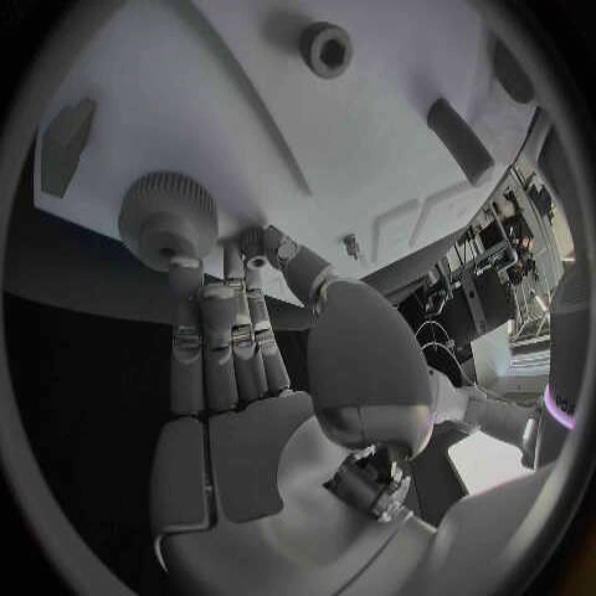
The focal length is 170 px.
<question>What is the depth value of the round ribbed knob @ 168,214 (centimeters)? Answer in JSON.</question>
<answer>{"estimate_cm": 6.5}</answer>
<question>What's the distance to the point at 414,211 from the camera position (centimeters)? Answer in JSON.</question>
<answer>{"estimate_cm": 13.9}</answer>
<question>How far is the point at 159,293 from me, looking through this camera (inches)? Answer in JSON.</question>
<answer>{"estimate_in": 6.0}</answer>
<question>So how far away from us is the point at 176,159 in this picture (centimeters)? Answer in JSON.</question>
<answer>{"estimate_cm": 5.7}</answer>
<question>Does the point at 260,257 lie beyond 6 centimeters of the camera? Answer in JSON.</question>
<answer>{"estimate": true}</answer>
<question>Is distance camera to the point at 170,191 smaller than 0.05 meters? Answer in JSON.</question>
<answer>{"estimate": false}</answer>
